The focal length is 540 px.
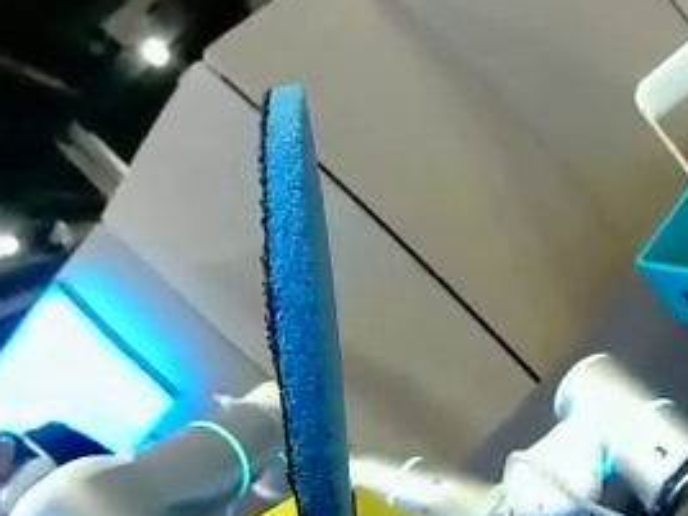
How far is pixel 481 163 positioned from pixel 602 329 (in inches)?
40.23

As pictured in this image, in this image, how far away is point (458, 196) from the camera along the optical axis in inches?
70.61

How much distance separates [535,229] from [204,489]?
165.9 centimetres

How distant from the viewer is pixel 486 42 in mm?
1862

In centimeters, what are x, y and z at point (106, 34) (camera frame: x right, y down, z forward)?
(-230.9, -222.6, 463.3)

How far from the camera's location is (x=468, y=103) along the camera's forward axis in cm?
186.8

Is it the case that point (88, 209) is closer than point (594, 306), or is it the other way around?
point (594, 306)

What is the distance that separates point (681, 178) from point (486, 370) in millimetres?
1135

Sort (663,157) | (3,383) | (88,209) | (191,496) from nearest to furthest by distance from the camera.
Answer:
(191,496)
(3,383)
(663,157)
(88,209)

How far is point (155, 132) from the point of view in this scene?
1.745 metres

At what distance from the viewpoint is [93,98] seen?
5.015m

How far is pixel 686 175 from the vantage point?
1858 millimetres

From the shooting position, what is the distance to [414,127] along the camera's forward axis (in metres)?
1.786

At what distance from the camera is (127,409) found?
183.7cm

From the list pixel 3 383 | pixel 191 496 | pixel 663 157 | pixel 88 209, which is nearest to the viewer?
pixel 191 496

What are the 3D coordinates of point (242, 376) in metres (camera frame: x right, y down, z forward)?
(-0.401, 0.465, 2.079)

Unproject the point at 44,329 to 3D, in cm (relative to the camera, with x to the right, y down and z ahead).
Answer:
(-111.2, 25.3, 178.1)

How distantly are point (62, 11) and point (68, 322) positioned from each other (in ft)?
12.164

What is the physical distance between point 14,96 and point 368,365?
14.608 ft

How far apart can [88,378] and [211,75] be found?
3.821 feet

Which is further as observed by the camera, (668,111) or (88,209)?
(88,209)

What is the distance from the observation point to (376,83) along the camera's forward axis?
5.805 ft

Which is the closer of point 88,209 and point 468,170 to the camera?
point 468,170
